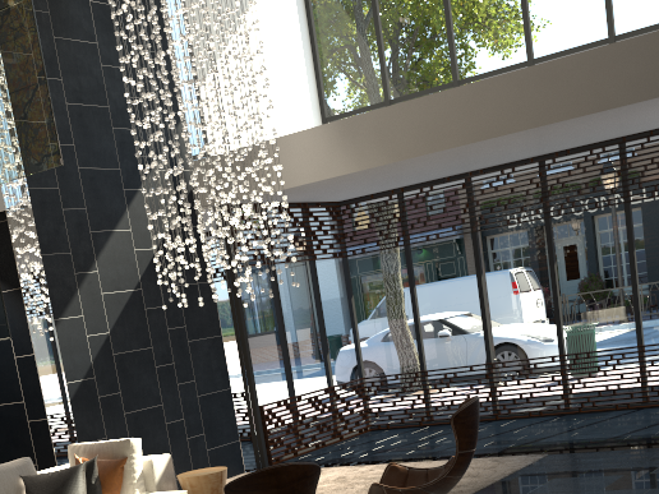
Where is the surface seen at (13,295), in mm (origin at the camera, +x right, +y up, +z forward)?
(-2698, -398, 9523)

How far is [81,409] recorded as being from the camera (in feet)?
32.0

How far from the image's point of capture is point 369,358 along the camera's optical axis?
45.2 ft

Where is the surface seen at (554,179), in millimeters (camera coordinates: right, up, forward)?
(2390, 667, 12419)

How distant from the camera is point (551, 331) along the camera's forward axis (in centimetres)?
1254

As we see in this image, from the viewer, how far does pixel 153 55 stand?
1153cm

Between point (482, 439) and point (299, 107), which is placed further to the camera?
point (299, 107)

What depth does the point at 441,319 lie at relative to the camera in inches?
521

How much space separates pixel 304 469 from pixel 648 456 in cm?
485

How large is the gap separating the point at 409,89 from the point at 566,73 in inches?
141

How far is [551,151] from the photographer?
40.3 feet

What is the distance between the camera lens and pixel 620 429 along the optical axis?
10681mm

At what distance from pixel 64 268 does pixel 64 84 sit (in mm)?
1643

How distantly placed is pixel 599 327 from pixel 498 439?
1881 millimetres

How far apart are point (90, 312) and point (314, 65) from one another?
16.8 ft

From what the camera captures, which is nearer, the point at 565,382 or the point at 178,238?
the point at 178,238

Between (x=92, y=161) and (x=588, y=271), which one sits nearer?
(x=92, y=161)

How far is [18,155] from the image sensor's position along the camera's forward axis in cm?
423

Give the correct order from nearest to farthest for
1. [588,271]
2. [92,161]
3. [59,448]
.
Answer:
[59,448], [92,161], [588,271]

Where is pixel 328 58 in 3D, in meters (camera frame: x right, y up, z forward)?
(-0.02, 2.13, 13.95)

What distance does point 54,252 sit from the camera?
32.4 ft

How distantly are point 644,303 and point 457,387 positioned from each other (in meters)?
2.36

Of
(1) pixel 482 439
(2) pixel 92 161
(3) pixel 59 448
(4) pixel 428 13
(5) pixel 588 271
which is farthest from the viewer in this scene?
(4) pixel 428 13
